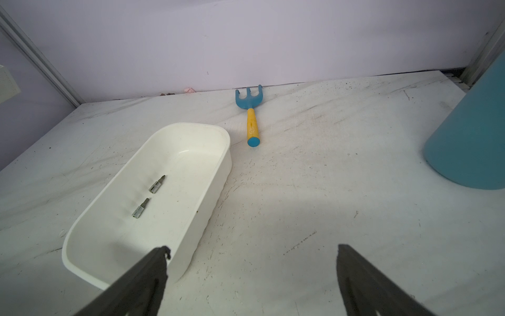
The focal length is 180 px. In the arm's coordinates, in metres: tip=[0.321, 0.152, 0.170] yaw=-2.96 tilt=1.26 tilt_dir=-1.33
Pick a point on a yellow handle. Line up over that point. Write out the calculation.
Yellow handle: pixel (253, 133)
Where the gripper would land: (273, 304)
Error right in the image ≈ -0.016 m
Error up in the image ≈ 0.251 m
Image right, in the arm's axes = (cos(yaw), sin(yaw)) = (cos(-2.96), sin(-2.96)) = (-0.984, -0.181)
Image up, in the arm's axes = (-sin(yaw), cos(yaw)) = (0.181, -0.984)
Move = error right × image right + error up × image up = -0.016 × (-0.984, -0.181) + 0.251 × (0.181, -0.984) = (0.061, -0.244) m
New position = tip + move = (0.321, 0.152) + (0.061, -0.244) = (0.382, -0.092) m
Length of the move = √(0.061² + (-0.244)²) = 0.252 m
Already lined up (within 0.02 m)? 0.252 ≥ 0.02, so no
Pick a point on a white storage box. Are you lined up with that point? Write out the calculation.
White storage box: pixel (109, 238)
Where the gripper would land: (273, 304)
Error right in the image ≈ -0.245 m
Error up in the image ≈ 0.074 m
Image right, in the arm's axes = (cos(yaw), sin(yaw)) = (cos(-2.96), sin(-2.96)) = (-0.984, -0.181)
Image up, in the arm's axes = (-sin(yaw), cos(yaw)) = (0.181, -0.984)
Move = error right × image right + error up × image up = -0.245 × (-0.984, -0.181) + 0.074 × (0.181, -0.984) = (0.254, -0.028) m
New position = tip + move = (0.321, 0.152) + (0.254, -0.028) = (0.575, 0.124) m
Length of the move = √(0.254² + (-0.028)²) = 0.256 m
Lined up (within 0.02 m)? 0.256 ≥ 0.02, so no
